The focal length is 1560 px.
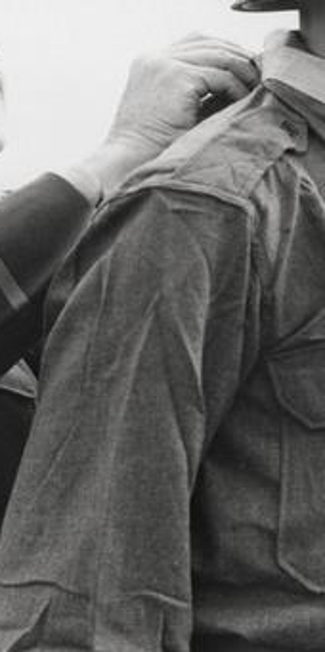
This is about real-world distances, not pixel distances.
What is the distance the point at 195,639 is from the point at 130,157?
0.90 meters

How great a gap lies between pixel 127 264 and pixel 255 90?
1.52ft

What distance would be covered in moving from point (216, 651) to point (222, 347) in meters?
0.46

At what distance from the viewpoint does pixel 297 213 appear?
2.26 meters

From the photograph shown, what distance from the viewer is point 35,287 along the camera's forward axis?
2803 mm

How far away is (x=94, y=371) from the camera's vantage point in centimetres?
220

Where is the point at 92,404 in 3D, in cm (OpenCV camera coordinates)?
(-10, 11, 220)

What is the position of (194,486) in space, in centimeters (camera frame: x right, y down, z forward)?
(5, 23, 226)

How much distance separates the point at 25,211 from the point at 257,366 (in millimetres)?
735

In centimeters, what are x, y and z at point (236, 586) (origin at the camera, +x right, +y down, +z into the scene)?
(11, 37, 227)

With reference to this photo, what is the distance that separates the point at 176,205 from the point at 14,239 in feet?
2.16

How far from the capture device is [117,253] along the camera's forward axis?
2.23m

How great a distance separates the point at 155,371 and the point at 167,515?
20cm

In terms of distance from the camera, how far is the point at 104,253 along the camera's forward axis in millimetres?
2272

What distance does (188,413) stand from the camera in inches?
85.6

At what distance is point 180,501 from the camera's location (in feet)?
7.13

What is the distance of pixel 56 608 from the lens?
7.05 ft

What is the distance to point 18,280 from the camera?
279 cm
